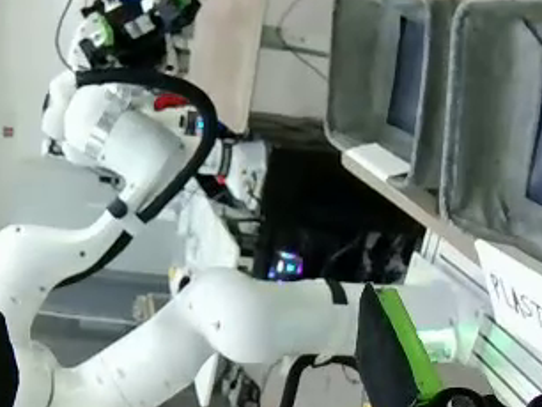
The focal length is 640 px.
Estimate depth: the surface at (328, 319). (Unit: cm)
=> About 86.5 cm.
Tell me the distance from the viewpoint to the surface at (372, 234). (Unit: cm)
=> About 237.9 cm.
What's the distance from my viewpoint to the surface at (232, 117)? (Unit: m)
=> About 2.014 m.
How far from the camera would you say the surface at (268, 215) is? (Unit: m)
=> About 2.152 m.
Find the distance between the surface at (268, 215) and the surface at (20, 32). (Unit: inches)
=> About 143.9 in.
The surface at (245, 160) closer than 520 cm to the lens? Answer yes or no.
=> Yes.
